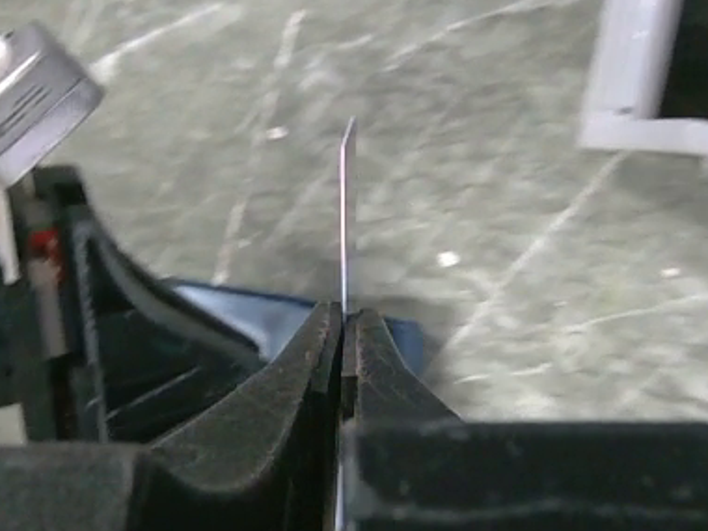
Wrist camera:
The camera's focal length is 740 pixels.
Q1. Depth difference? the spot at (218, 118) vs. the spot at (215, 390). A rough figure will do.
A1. 8 cm

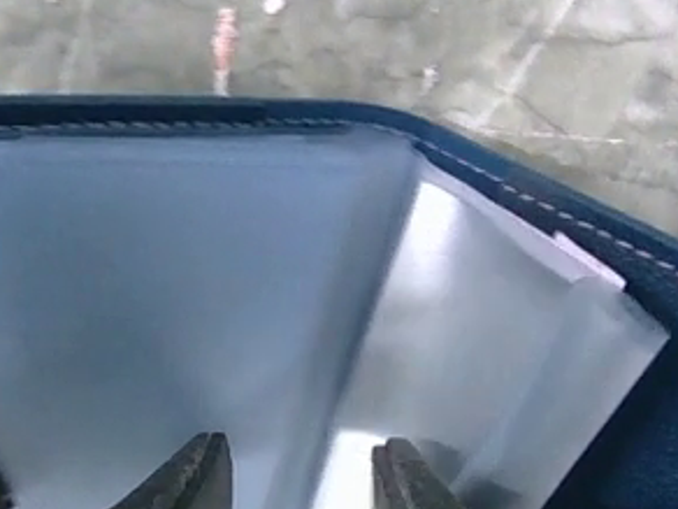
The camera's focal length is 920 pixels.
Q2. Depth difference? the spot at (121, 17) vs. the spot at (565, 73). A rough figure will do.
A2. 4 cm

